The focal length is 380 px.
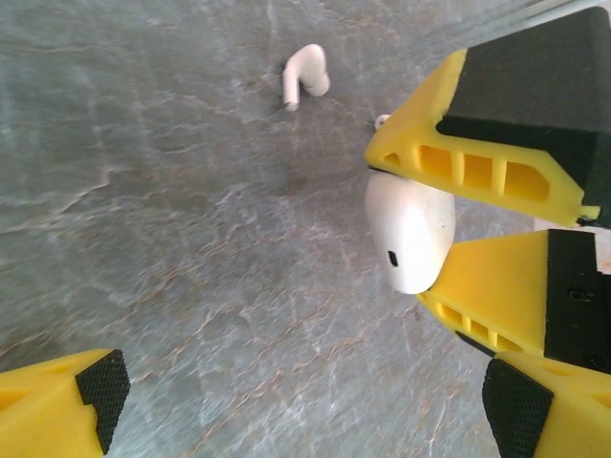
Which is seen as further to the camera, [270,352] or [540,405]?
[270,352]

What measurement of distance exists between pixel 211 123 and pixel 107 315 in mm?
76

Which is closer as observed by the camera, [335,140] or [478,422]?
[335,140]

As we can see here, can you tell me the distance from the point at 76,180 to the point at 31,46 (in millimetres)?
37

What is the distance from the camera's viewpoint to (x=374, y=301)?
0.215 m

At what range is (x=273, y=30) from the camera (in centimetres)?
16.7

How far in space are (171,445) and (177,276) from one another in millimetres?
55

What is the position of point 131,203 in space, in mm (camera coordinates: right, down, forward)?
(-53, -8, 117)

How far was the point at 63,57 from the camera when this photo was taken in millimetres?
105

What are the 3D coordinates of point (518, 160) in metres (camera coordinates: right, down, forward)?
(0.048, -0.015, 0.083)

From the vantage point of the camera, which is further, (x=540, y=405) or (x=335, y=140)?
(x=335, y=140)

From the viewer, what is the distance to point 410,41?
0.265 metres

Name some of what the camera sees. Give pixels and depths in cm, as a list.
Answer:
- case (411, 234): 12.3 cm

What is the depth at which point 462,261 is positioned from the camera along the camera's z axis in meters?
0.159

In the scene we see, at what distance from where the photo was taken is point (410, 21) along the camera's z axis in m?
0.268

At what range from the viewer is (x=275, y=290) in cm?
16.0

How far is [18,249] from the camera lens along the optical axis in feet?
0.314

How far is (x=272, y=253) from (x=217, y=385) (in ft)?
0.181
